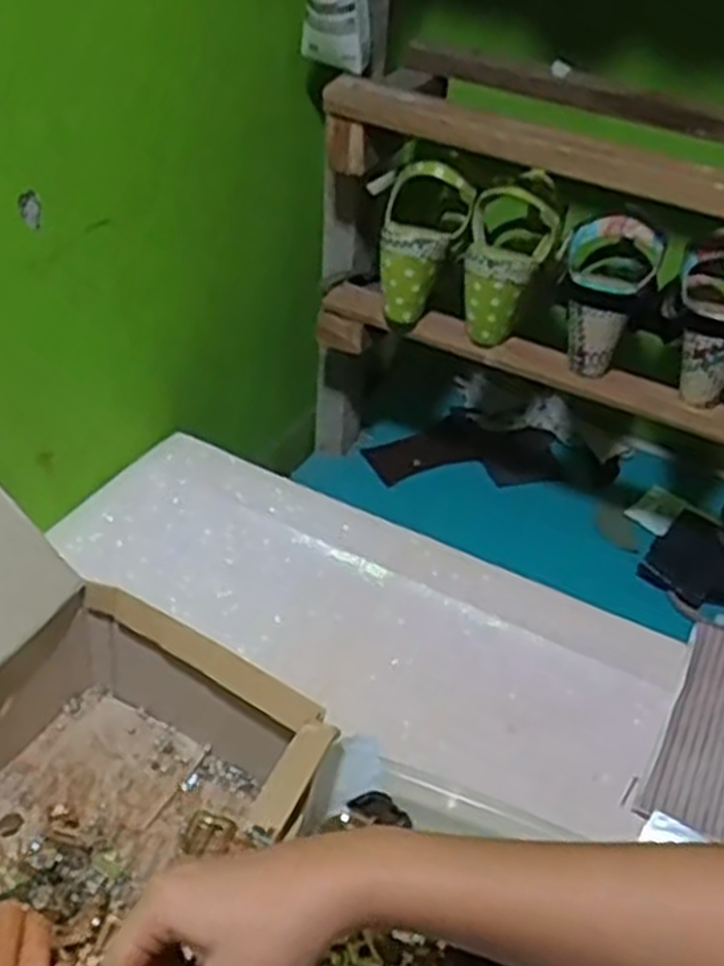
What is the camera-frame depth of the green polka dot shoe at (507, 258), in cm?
85.7
